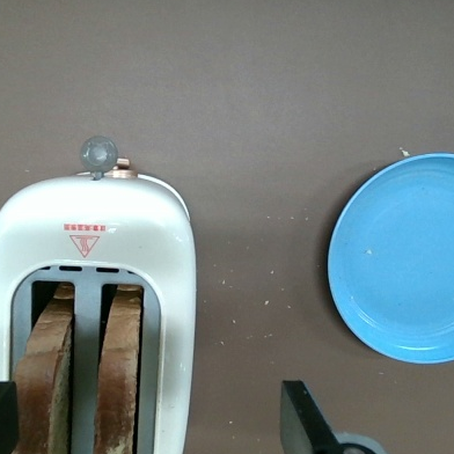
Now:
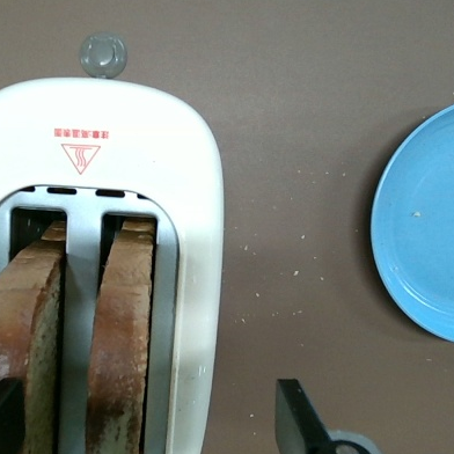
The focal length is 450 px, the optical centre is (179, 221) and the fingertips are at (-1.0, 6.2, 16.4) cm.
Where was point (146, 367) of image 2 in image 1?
[134, 411]
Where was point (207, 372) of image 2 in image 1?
[184, 401]
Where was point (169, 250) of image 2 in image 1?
[153, 311]
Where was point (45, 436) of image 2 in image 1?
out of view
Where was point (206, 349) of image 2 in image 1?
[183, 385]
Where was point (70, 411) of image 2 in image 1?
[79, 433]
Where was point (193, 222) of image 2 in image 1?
[172, 290]
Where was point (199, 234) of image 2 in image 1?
[177, 299]
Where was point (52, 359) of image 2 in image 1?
[66, 396]
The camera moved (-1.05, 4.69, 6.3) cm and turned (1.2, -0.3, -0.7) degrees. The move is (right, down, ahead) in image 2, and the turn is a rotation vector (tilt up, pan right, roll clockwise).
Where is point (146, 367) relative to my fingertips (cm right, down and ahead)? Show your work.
In image 1: (134, 411)
Lens distortion: small
Corrected for the turn = (134, 411) rotated by (-1.2, 0.3, 0.7) degrees = (134, 422)
Shift in y = 422 - 367 = 55 px
Pixels from centre = 422 - 221 = 201 px
Depth = (focal length * move down - pixels from centre * move ahead) / shift = (450 * 4.69 - 201 * 6.3) / 55 = (2110.5 - 1266.3) / 55 = 844.2 / 55 = 15.3 cm
Right of the camera = (x - centre x) * depth / focal length = (146 - 179) * 15.3 / 450 = -1.1 cm
Down from the camera = (y - centre y) * depth / focal length = (367 - 221) * 15.3 / 450 = 5.0 cm
Offset = (right, down, depth) - fingertips = (-1.1, 5.0, 15.3) - (-1.0, 6.2, 16.4) = (-0.1, -1.2, -1.1) cm
Between the fingers? maybe
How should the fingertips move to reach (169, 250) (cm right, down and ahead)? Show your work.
In image 1: (153, 311)
Lens distortion: small
Corrected for the turn = (153, 311) rotated by (-1.2, 0.3, 0.7) degrees = (154, 321)
Shift in y = 321 - 250 = 71 px
Pixels from centre = 321 - 221 = 100 px
Depth = (focal length * move down - pixels from centre * move ahead) / shift = (450 * 4.69 - 100 * 6.3) / 71 = (2110.5 - 630) / 71 = 1480.5 / 71 = 20.9 cm
Right of the camera = (x - centre x) * depth / focal length = (169 - 179) * 20.9 / 450 = -0.5 cm
Down from the camera = (y - centre y) * depth / focal length = (250 - 221) * 20.9 / 450 = 1.3 cm
Offset = (right, down, depth) - fingertips = (-0.5, 1.3, 20.9) - (-1.0, 6.2, 16.4) = (0.5, -4.9, 4.5) cm
Between the fingers? no
